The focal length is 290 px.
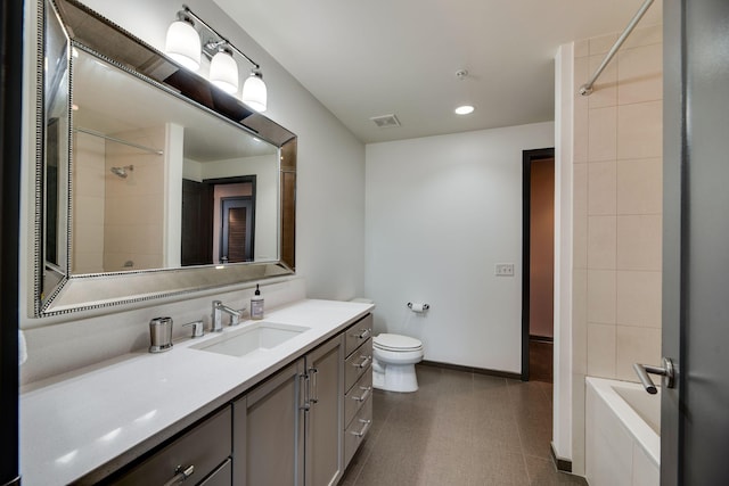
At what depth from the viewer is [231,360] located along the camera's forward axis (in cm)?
103

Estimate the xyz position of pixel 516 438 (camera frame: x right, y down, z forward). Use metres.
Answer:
(1.05, 1.35, 2.03)

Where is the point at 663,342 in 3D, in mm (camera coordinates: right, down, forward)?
(762, 253, 750)

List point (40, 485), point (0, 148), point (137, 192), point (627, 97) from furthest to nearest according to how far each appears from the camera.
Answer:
1. point (627, 97)
2. point (137, 192)
3. point (40, 485)
4. point (0, 148)

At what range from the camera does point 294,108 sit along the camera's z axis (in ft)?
6.91

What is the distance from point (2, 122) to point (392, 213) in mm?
3111

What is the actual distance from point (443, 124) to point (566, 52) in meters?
1.20

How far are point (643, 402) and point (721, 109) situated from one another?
1.65 meters

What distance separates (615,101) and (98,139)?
2.43 m

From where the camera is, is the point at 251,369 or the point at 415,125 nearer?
the point at 251,369

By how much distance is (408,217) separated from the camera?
129 inches

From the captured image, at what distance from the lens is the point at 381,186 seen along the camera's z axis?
11.2ft

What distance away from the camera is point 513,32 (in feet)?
5.39

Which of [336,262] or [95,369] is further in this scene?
[336,262]

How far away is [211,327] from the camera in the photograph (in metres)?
1.41

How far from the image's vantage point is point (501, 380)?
2883 mm

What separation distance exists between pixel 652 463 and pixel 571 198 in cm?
126

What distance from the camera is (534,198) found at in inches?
159

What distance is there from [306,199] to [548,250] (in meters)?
3.45

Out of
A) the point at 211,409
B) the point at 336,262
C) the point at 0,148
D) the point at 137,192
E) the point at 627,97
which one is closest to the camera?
the point at 0,148

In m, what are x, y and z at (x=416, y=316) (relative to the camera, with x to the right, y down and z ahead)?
(0.57, 0.82, 3.26)

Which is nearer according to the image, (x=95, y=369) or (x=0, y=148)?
(x=0, y=148)

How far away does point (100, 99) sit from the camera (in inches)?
40.4
